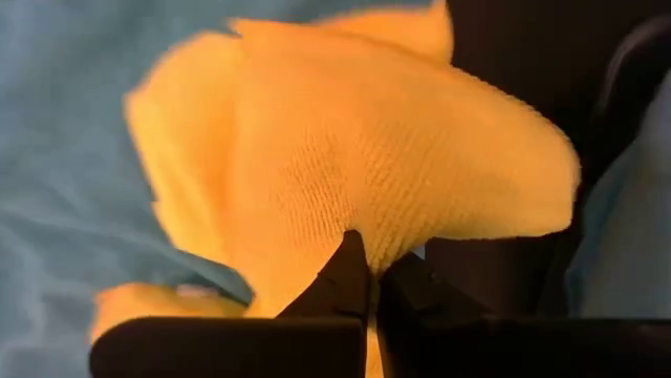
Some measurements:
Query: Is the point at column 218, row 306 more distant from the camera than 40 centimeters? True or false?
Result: false
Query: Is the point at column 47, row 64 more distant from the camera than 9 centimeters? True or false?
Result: true
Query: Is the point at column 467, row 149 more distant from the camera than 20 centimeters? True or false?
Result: false
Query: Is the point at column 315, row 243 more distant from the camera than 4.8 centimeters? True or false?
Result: true
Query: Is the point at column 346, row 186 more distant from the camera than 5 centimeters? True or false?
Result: true
